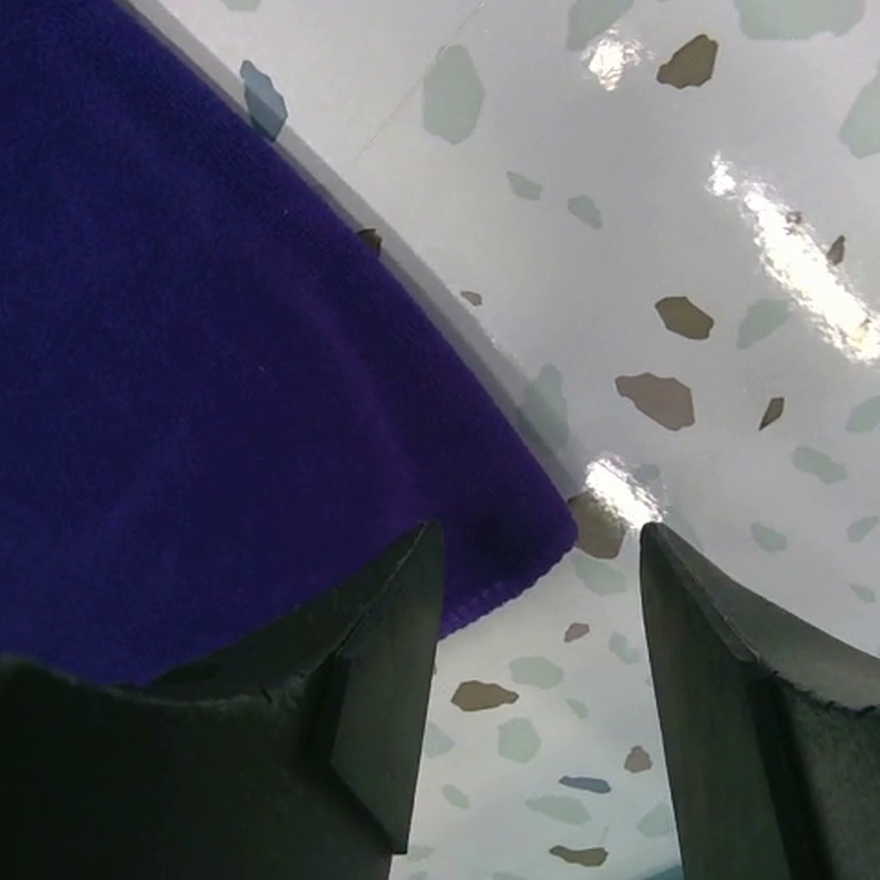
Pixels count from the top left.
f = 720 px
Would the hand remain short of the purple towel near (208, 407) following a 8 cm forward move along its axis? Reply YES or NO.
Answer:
NO
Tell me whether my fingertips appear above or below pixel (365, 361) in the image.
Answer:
below
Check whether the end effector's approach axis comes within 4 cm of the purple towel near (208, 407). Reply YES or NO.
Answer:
NO
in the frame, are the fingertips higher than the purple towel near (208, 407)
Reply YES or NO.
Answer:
NO
